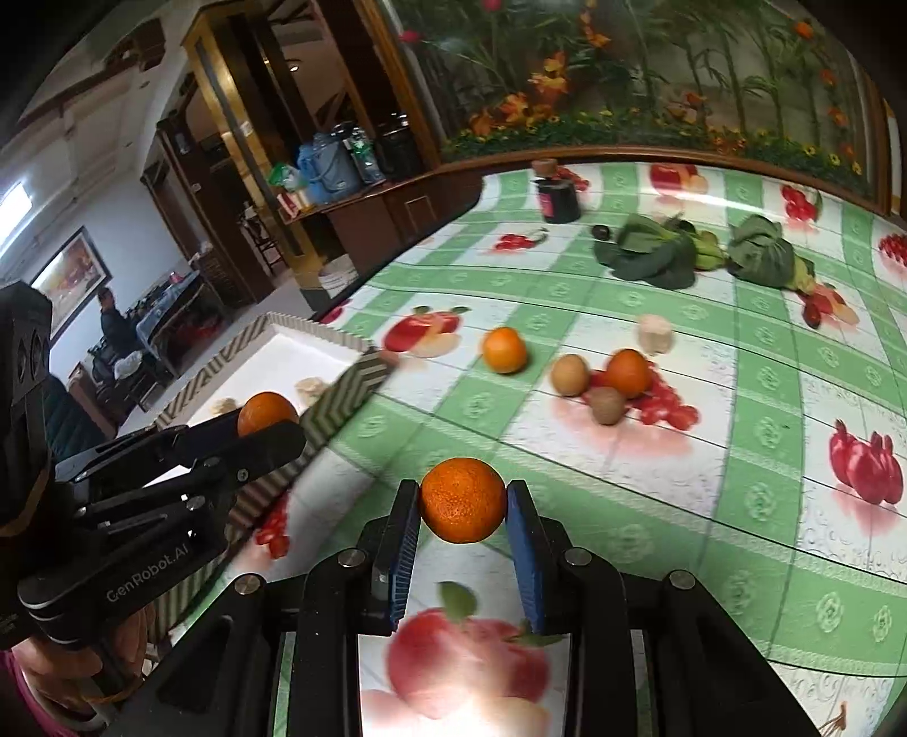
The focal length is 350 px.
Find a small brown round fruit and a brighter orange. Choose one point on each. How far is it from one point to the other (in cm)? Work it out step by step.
Small brown round fruit: pixel (568, 377), depth ≈ 21.0 cm
Brighter orange: pixel (464, 497), depth ≈ 11.0 cm
Gap across the image ≈ 8.1 cm
Depth gap = 21.0 − 11.0 = 10.0 cm
Total distance = √(gap across the image² + depth gap²) = √(8.1² + 10.0²) = 12.9 cm
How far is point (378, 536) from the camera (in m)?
0.09
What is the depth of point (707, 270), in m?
0.27
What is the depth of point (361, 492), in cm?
22.0
